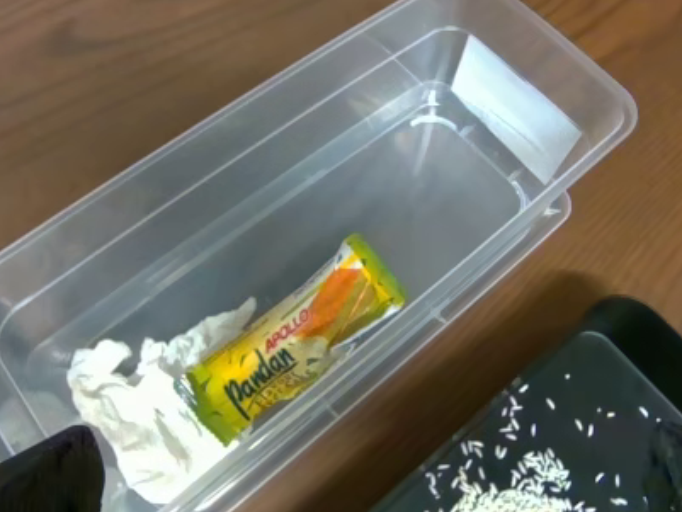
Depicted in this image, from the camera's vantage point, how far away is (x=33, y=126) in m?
0.383

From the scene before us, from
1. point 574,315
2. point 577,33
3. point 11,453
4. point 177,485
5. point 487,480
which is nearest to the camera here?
point 11,453

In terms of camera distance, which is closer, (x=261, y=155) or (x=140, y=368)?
(x=140, y=368)

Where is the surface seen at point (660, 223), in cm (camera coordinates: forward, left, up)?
(36.4, -21.6, 2.2)

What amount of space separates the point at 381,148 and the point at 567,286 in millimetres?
152

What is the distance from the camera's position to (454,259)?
0.347 meters

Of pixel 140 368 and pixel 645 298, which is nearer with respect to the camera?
pixel 140 368

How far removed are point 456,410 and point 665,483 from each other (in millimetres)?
229

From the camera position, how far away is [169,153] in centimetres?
25.8

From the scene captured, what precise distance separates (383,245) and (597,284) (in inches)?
5.48

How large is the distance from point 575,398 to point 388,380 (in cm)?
10.7

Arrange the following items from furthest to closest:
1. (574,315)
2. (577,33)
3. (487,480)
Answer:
(577,33)
(574,315)
(487,480)

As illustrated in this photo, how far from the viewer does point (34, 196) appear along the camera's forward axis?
14.25 inches

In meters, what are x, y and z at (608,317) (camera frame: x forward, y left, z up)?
(0.309, -0.153, -0.035)

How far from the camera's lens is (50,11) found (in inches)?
16.80

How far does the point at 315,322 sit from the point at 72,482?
21.6 cm

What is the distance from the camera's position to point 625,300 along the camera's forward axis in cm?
29.9

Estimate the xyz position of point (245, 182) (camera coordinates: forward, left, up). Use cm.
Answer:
(32.0, 5.4, 4.2)

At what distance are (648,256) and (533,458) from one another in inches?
6.28

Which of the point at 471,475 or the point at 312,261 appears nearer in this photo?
the point at 471,475

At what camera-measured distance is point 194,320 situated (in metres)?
0.328

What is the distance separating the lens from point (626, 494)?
286 millimetres

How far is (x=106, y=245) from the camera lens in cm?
27.6
